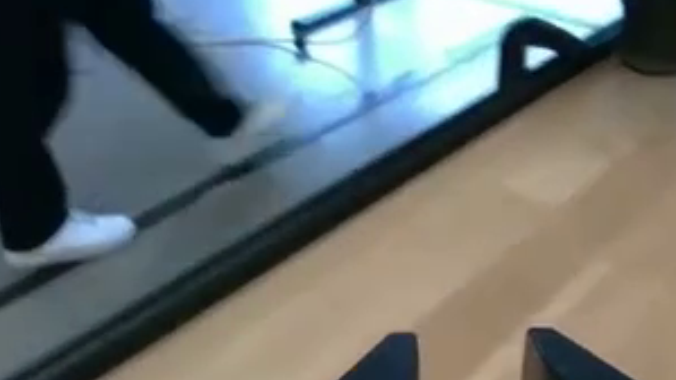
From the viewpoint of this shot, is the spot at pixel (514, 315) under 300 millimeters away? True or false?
false
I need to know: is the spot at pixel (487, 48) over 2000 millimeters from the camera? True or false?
true
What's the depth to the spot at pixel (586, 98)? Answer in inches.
~24.8 inches
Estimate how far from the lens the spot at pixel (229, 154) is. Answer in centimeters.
~218.4 centimeters
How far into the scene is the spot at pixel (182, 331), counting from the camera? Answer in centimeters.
~42.9 centimeters
